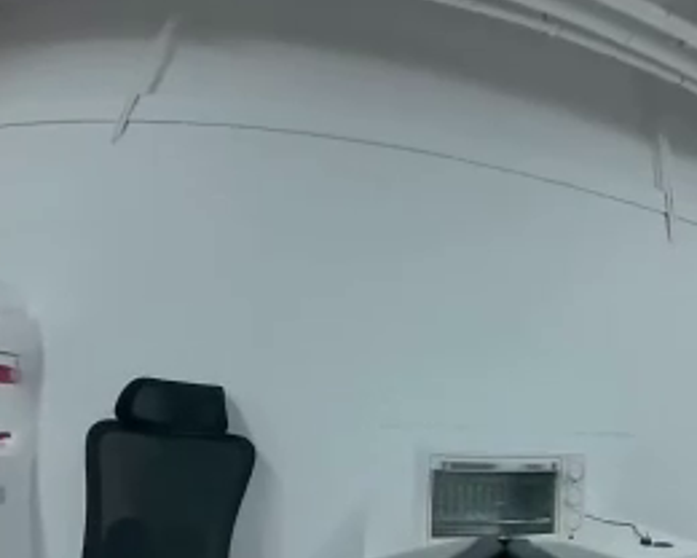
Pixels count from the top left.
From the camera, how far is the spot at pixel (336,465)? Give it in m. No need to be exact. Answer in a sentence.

The camera sees the spot at pixel (336,465) at a depth of 1.29 m.

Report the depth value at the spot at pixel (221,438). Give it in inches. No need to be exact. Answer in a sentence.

The spot at pixel (221,438) has a depth from the camera of 50 in.

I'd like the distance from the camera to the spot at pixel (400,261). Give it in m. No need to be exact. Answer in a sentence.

The camera is separated from the spot at pixel (400,261) by 1.52 m.

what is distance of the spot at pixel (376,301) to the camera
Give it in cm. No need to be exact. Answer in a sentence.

Looking through the camera, the spot at pixel (376,301) is about 147 cm away.

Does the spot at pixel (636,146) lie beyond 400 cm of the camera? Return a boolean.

False

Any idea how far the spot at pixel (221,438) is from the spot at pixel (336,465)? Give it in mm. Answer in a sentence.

A straight line from the spot at pixel (221,438) to the spot at pixel (336,465) would be 376 mm long.

